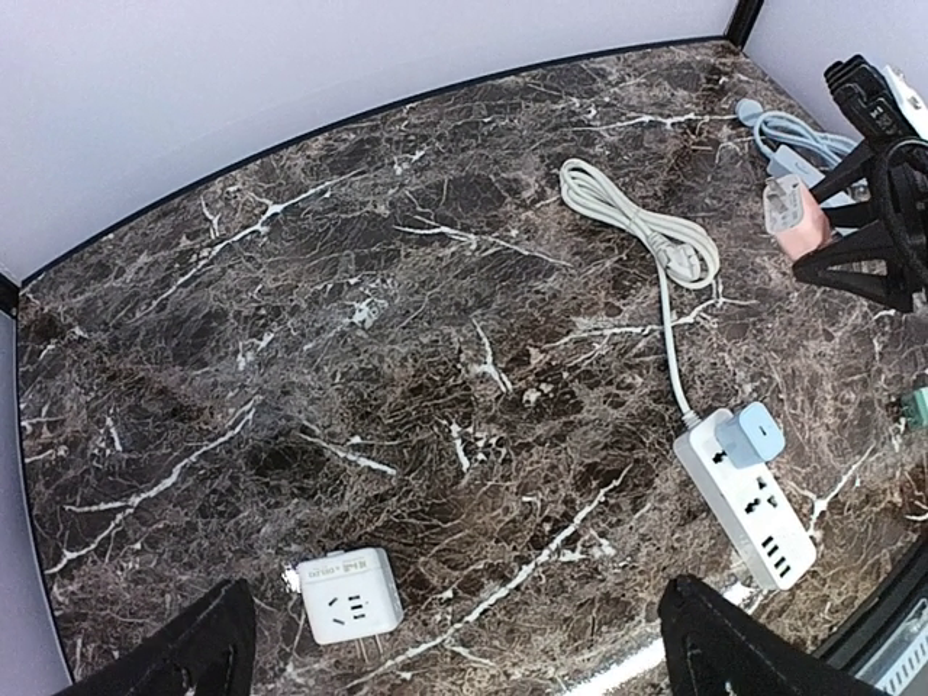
Question: Counting everything to the gripper's right as seen by the camera, is the white power strip at (751, 508) one of the things counted?
Answer: Yes.

Question: If the gripper and the blue plug at (751, 438) were listed in the camera's left-to-right order, would the blue plug at (751, 438) come first?
Answer: No.

